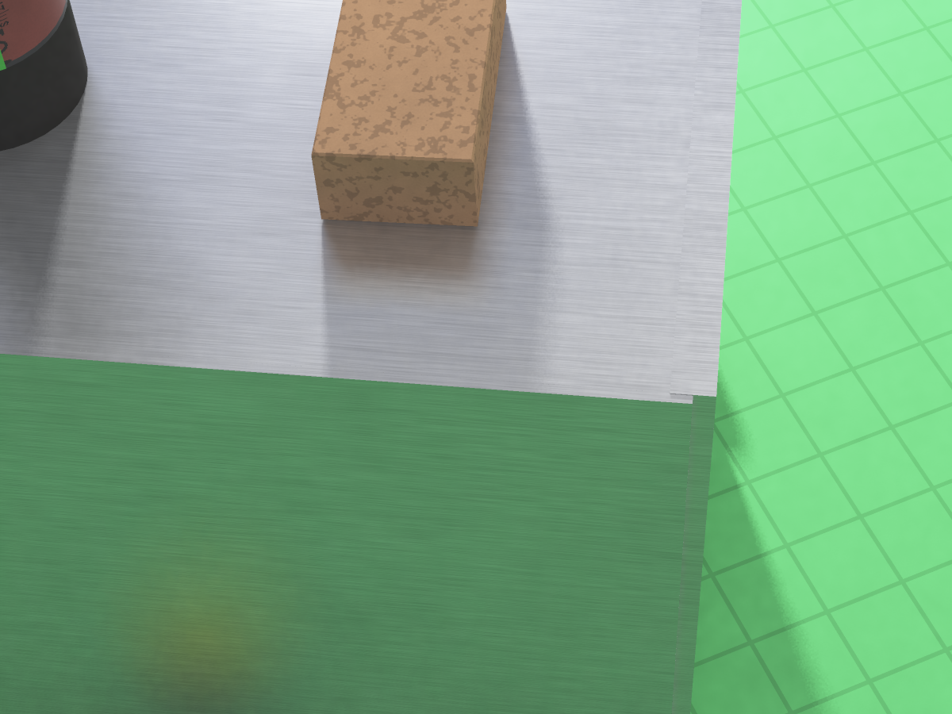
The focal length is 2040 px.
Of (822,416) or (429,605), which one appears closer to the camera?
(429,605)

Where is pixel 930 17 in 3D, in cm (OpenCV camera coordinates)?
(29.0, -21.6, 129.8)

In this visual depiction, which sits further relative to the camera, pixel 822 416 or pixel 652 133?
pixel 822 416

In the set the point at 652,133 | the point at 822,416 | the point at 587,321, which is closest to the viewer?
the point at 587,321

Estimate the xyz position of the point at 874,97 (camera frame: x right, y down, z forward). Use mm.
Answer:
(246, -160, 1257)

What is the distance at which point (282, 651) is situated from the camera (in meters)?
0.881

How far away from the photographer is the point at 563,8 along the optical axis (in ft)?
2.704

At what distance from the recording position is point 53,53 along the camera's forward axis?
775 millimetres

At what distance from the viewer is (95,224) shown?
0.764 m

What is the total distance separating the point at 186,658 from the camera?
0.898 m

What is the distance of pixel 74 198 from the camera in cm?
77.3

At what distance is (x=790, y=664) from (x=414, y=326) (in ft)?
1.254

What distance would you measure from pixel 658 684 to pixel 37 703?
0.973ft

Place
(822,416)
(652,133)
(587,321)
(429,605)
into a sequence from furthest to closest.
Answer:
(822,416) → (429,605) → (652,133) → (587,321)

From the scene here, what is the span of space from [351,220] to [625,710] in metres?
0.265

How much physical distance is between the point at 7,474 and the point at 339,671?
0.595ft

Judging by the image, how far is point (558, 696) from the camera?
88.3cm

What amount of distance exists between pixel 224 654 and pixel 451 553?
145mm

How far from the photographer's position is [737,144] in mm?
1239

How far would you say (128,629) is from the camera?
883 mm

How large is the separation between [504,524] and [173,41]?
9.35 inches

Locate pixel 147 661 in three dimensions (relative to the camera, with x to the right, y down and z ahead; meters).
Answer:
(-0.146, 0.135, 0.904)
